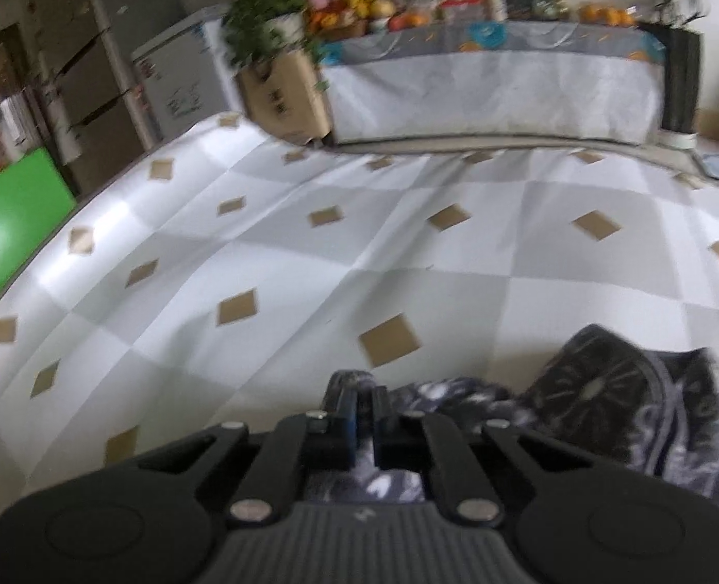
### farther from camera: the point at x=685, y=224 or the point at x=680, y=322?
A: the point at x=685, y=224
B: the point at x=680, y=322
A

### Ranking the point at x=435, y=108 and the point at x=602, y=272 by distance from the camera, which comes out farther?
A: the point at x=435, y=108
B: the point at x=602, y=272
A

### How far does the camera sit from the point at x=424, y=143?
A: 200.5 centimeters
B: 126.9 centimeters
B

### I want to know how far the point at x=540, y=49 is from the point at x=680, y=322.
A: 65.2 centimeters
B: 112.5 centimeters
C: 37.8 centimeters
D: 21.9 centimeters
B

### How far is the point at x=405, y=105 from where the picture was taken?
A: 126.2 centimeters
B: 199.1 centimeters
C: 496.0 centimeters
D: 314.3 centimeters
A

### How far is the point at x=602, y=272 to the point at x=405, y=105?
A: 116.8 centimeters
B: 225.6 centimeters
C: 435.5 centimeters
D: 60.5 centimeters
A

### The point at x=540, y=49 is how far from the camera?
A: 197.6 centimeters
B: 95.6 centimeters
B

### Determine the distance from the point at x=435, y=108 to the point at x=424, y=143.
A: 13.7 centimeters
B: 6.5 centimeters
A

